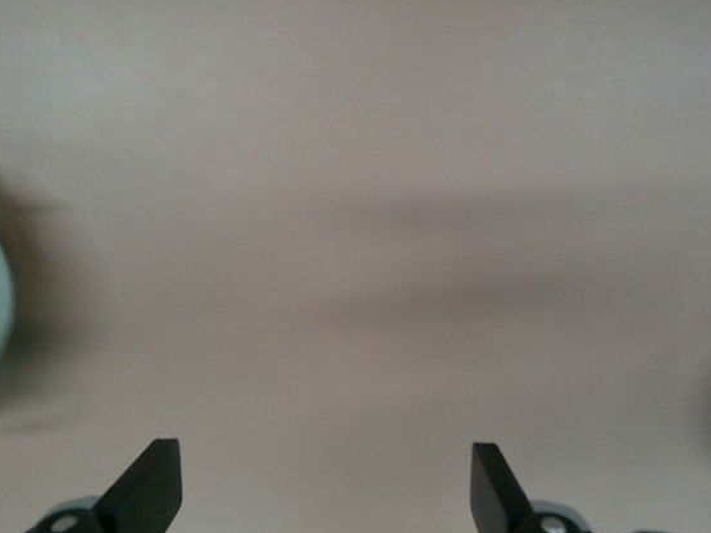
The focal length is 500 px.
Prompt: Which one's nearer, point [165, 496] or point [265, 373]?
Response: Point [165, 496]

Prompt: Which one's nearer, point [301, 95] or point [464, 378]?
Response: Point [301, 95]

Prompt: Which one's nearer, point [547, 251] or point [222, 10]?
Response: Point [222, 10]

